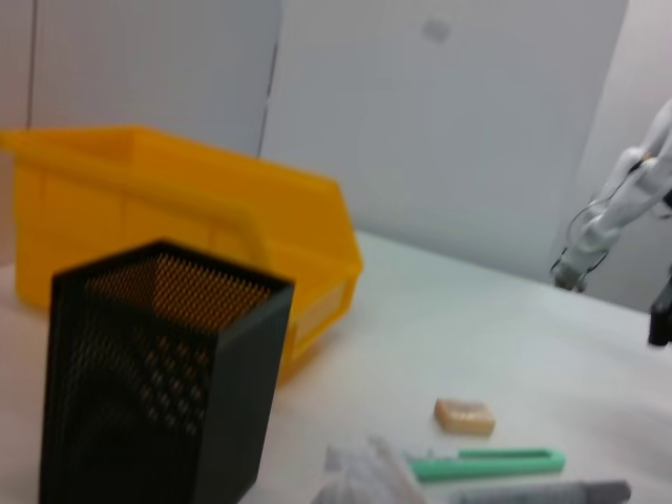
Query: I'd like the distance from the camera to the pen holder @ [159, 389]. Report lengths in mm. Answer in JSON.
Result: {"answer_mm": 239}
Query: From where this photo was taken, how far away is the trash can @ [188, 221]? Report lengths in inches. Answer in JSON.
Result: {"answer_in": 14.9}
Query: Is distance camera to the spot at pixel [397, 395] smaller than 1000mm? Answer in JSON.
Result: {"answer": true}
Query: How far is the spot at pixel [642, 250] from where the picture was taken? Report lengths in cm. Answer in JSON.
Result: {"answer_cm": 231.4}
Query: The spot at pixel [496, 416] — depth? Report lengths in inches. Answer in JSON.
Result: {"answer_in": 17.0}
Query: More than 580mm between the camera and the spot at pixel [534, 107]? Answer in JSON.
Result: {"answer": true}
